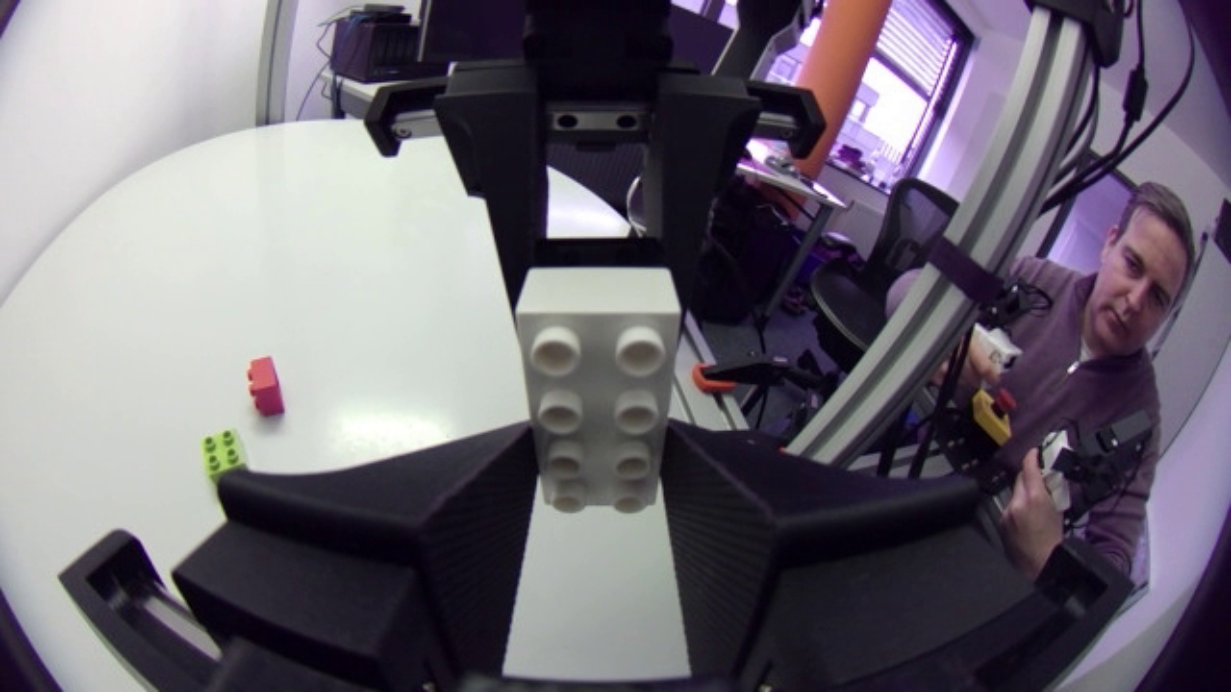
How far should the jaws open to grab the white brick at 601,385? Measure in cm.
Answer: 3.0
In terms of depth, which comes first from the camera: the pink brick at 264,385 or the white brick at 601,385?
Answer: white brick
